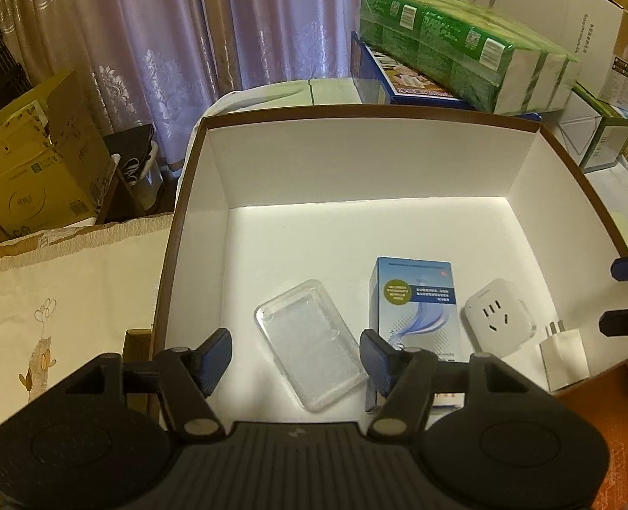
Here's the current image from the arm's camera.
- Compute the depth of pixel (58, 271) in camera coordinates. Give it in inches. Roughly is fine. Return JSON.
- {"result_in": 24}
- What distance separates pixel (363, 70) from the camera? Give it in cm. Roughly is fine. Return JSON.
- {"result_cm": 43}
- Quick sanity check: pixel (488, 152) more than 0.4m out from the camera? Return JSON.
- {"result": false}
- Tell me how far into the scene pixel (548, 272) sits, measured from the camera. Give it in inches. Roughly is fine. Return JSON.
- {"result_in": 11}
